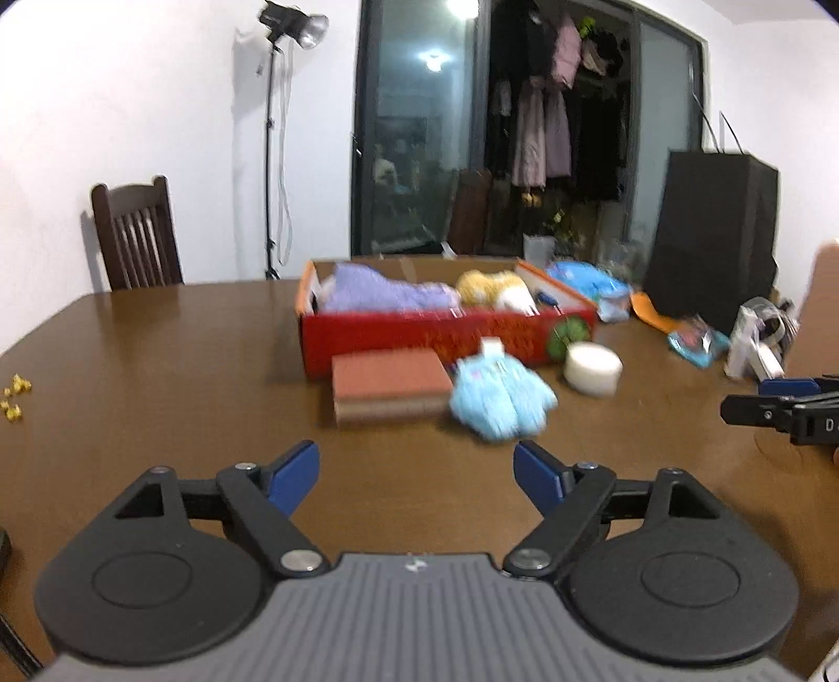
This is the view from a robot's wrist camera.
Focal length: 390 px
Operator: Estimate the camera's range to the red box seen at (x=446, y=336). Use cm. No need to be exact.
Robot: 38 cm
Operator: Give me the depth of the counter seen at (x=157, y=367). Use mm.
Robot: 376 mm
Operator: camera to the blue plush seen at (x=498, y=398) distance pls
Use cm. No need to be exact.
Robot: 31 cm
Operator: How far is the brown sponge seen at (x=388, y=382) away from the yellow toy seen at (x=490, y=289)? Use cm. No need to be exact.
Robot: 27 cm
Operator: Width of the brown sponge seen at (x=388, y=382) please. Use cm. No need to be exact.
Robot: 10 cm
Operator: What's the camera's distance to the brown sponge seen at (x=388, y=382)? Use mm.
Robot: 322 mm
